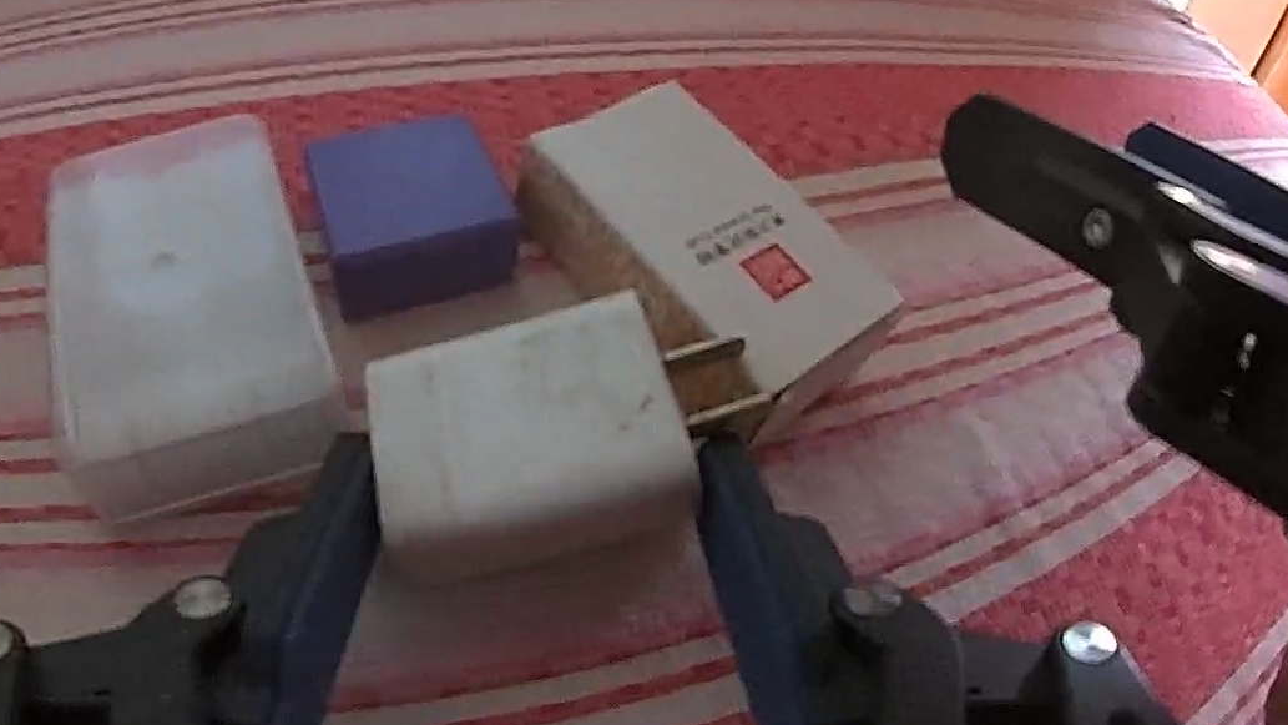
With the camera unmoved, the horizontal direction the purple box at (412, 217) must move in to be centred is right.
The vertical direction in the picture that takes the purple box at (412, 217) to the white plug adapter is down.
